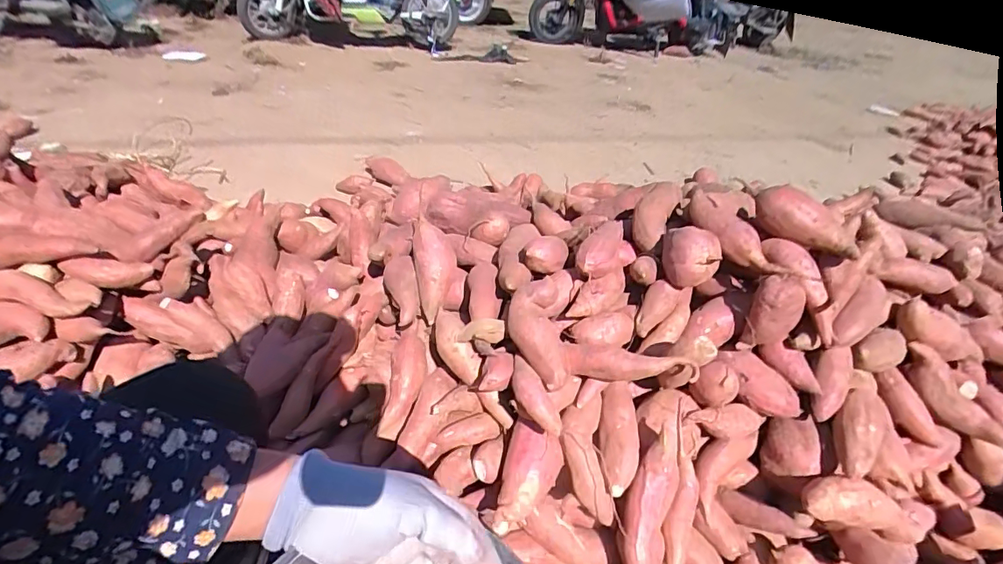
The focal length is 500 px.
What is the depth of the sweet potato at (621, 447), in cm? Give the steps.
Edge pixels: (618, 381), (618, 498)
Real size ≈ 14.6 cm
Size in pixels = 498 − 381 = 117 px
Depth = focal length × real size ÷ size in pixels = 500 × 14.6 ÷ 117 = 62.4 cm
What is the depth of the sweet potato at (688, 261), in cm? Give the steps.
Edge pixels: (691, 226), (691, 288)
Real size ≈ 8.4 cm
Size in pixels = 288 − 226 = 62 px
Depth = focal length × real size ÷ size in pixels = 500 × 8.4 ÷ 62 = 67.7 cm
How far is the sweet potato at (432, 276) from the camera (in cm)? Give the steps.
Edge pixels: (418, 218), (434, 322)
Real size ≈ 16.5 cm
Size in pixels = √((434 − 418)² + (322 − 218)²) = 105 px
Depth = focal length × real size ÷ size in pixels = 500 × 16.5 ÷ 105 = 78.6 cm
